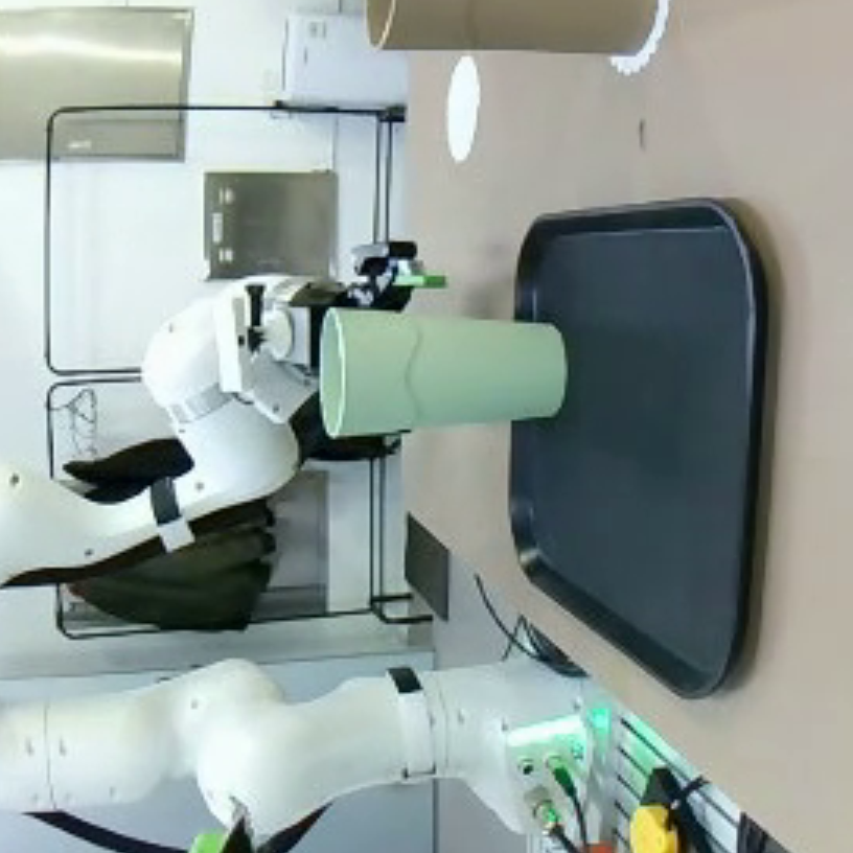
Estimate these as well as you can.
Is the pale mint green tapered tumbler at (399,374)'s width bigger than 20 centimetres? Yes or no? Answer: No
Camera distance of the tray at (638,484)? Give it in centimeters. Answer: 67.7 centimetres
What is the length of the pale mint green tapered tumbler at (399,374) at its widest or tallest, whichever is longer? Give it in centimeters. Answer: 16.5 centimetres
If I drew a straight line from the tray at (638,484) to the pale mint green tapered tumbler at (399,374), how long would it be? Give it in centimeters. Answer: 17.0 centimetres
